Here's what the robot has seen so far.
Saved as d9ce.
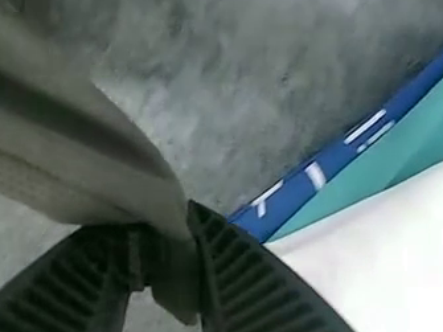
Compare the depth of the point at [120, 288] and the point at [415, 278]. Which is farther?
The point at [415, 278].
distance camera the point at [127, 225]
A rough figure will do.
0.12 metres.
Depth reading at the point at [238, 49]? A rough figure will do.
0.23 metres.
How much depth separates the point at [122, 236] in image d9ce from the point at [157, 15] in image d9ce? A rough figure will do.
0.10 metres.
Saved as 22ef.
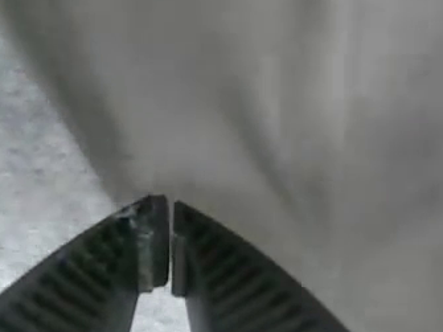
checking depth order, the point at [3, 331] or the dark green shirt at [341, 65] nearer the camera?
The point at [3, 331].
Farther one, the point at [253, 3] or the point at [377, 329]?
The point at [377, 329].
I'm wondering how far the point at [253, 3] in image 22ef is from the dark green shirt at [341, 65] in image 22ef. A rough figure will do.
0.03 metres.
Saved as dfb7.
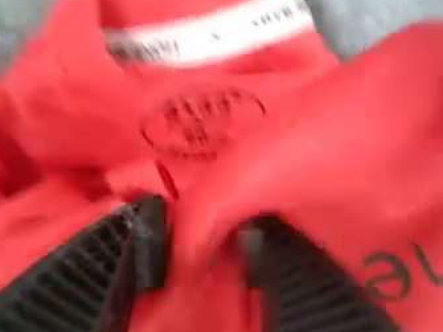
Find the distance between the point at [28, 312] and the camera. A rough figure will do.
0.09 metres.
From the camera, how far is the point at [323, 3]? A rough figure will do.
0.17 metres.
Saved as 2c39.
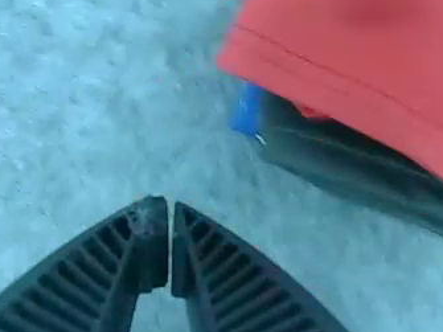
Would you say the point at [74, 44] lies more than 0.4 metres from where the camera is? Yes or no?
No.
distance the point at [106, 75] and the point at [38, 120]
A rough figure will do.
0.04 metres.
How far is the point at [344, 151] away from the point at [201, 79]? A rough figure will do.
0.08 metres.
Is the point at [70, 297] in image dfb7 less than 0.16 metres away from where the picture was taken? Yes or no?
Yes.
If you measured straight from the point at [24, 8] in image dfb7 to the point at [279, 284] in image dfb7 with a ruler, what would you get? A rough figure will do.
0.11 metres.
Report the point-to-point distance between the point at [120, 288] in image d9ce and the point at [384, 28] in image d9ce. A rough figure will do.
0.18 metres.
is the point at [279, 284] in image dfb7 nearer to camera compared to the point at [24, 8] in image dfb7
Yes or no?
Yes.
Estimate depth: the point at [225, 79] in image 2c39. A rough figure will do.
0.26 metres.
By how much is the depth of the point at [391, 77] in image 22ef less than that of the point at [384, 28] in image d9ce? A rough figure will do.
0.10 metres.
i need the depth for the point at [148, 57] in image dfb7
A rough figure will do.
0.15 metres.
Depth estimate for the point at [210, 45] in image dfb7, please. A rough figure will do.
0.15 metres.
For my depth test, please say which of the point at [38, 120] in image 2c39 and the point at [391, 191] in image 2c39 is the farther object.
The point at [38, 120] in image 2c39.
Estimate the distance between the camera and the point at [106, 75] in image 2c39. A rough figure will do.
0.26 metres.
